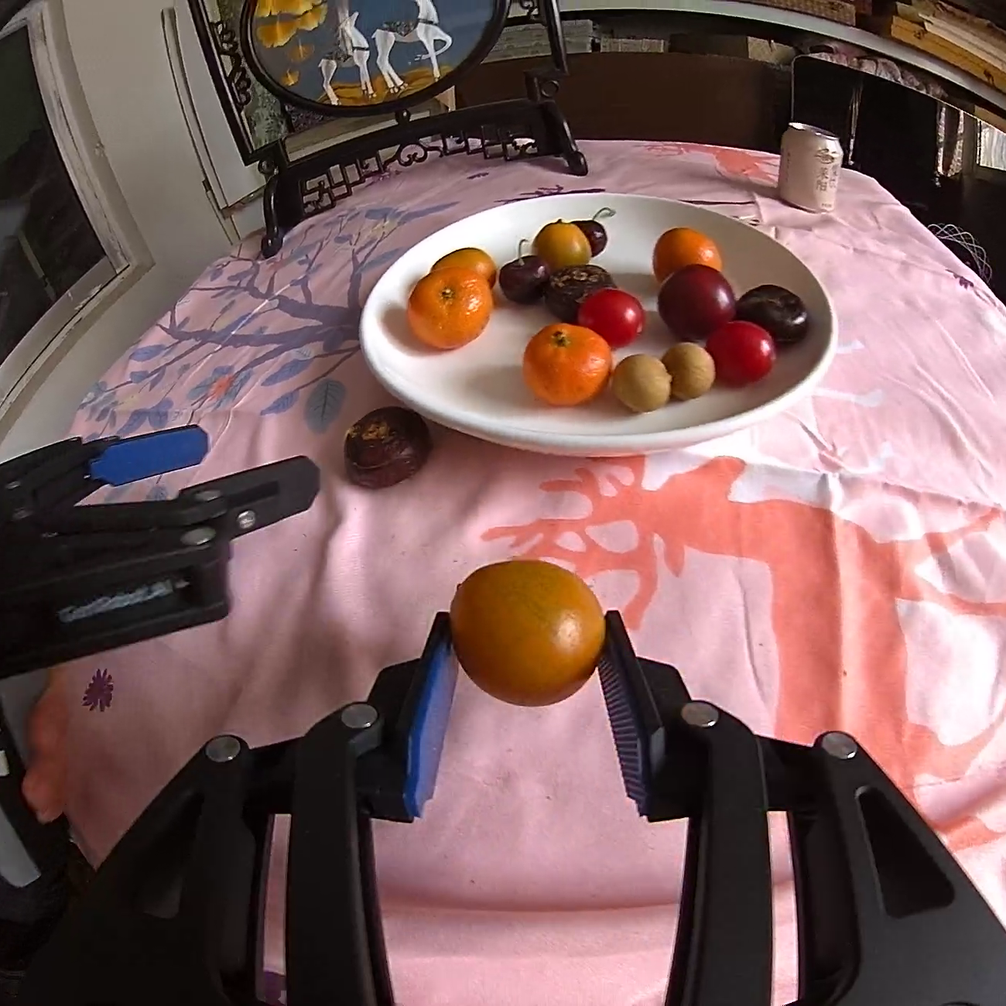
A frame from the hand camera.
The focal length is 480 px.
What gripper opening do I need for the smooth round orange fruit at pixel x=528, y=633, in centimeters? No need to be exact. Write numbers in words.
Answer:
four centimetres
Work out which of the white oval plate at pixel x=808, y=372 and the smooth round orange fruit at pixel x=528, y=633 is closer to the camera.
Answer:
the smooth round orange fruit
